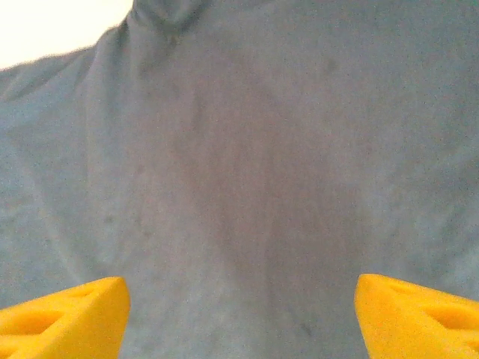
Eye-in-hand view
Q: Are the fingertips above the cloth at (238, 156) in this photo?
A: no
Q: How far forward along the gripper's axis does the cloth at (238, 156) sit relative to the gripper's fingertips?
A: 13.9 cm
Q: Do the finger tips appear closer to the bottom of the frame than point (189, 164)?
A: yes
